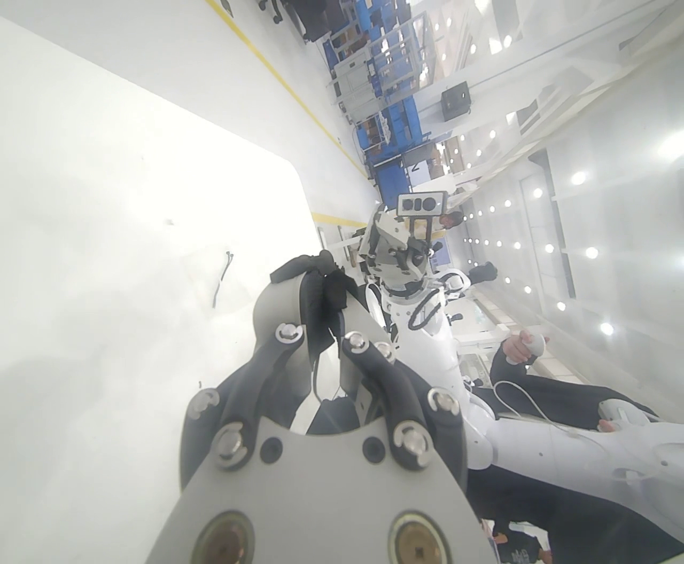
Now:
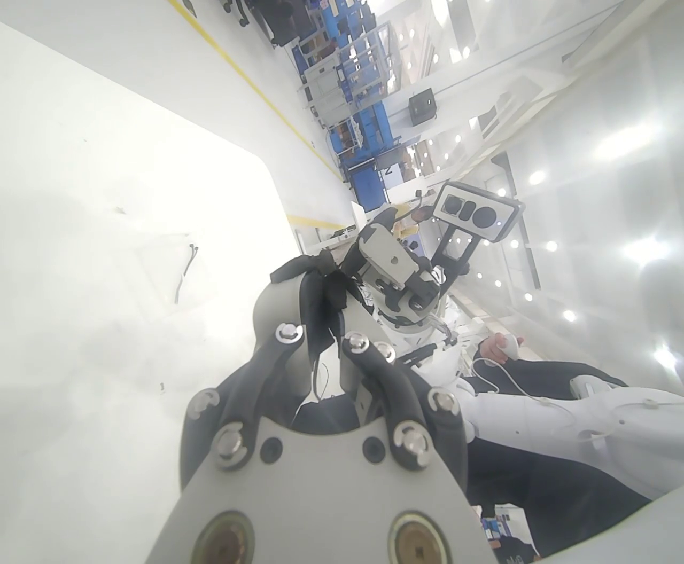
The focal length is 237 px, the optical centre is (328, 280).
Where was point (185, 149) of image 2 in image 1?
[224, 159]
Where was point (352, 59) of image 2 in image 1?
[384, 52]
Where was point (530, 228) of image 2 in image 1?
[568, 232]
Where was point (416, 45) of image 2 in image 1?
[452, 35]
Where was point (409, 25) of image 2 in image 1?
[446, 13]
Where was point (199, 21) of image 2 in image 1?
[235, 20]
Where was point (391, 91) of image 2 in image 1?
[424, 84]
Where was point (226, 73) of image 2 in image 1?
[258, 71]
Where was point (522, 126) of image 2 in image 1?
[567, 122]
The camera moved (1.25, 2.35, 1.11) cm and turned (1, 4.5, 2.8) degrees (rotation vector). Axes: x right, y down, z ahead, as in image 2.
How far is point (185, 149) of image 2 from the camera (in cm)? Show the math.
Match in image 1: (224, 159)
Lens distortion: small
Corrected for the turn = (224, 159) rotated by (-1, -4.5, -2.8) degrees = (196, 165)
Disparity in y = 165 - 149 = 16 px
Pixels from centre = 165 - 280 = -115 px
Depth = (focal length * move down - pixels from centre * move ahead) / disparity = (237 * 2.35 - (-115) * 1.11) / 16 = (556.95 - (-127.65)) / 16 = 684.6 / 16 = 42.8 cm
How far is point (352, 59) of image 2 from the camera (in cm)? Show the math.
Match in image 1: (384, 52)
Lens distortion: small
Corrected for the turn = (384, 52) rotated by (-1, -4.5, -2.8) degrees = (353, 61)
Disparity in y = 61 - 59 = 2 px, too small to triangulate
Depth by eye: about 434.1 cm
